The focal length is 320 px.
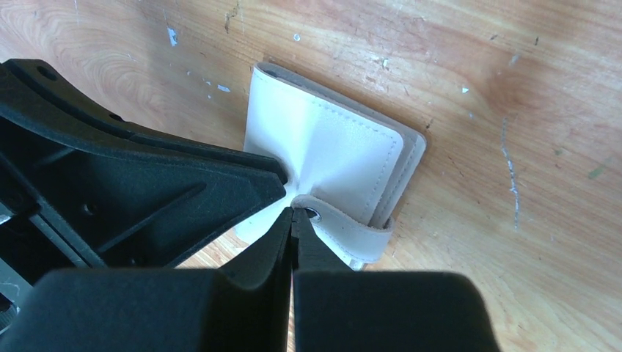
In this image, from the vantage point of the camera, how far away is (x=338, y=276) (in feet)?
0.109

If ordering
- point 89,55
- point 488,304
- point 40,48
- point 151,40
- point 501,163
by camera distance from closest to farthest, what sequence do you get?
point 501,163, point 488,304, point 151,40, point 89,55, point 40,48

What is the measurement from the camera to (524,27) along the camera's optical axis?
0.300ft

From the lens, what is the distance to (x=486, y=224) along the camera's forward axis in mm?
122

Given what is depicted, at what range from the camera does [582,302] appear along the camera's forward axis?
115mm

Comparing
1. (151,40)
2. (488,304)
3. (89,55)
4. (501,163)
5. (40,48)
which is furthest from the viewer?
(40,48)

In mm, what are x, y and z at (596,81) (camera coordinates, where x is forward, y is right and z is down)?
(88, 82, -26)

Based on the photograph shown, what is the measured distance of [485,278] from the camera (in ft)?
0.433

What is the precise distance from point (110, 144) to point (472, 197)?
140mm

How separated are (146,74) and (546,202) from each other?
8.54 inches

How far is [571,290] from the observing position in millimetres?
116

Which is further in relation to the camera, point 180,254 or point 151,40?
point 151,40

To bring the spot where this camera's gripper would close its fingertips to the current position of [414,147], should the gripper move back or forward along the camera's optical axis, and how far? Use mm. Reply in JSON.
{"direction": "back", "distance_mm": 30}

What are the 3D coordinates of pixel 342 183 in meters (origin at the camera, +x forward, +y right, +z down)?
(0.137, 0.015, 0.004)

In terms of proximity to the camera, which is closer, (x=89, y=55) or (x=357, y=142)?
(x=357, y=142)

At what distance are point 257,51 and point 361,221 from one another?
0.091 metres

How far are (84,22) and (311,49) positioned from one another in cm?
17.8

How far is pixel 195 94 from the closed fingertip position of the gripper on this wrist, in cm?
9.3

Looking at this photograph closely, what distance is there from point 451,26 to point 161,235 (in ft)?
0.464

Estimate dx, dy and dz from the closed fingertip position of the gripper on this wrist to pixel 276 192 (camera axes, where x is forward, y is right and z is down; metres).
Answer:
(0.000, -0.009, -0.011)

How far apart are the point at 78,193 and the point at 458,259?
0.524ft

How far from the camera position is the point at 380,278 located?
0.033 m

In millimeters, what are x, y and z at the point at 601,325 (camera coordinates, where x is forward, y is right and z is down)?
(116, 108, 56)

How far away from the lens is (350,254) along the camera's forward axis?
141mm

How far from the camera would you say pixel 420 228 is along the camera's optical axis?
139mm

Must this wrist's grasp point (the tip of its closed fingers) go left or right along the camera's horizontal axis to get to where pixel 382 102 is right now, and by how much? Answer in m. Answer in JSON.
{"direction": "right", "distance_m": 0.035}

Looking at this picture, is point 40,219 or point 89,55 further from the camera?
point 89,55
